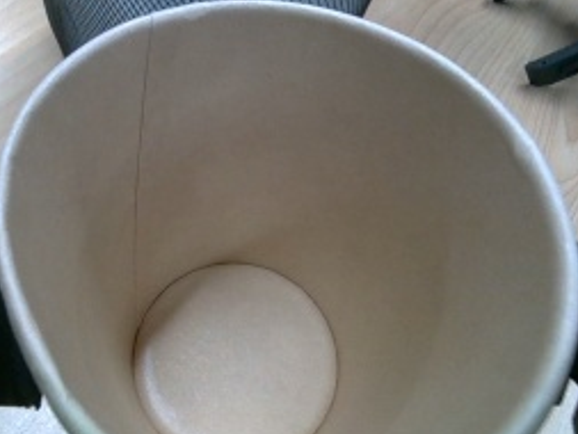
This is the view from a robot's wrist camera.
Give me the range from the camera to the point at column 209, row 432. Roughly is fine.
13 cm
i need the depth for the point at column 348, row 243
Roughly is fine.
13 cm
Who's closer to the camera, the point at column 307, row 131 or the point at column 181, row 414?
the point at column 307, row 131
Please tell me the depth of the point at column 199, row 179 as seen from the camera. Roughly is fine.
13 cm
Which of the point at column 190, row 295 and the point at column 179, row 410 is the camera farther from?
the point at column 190, row 295
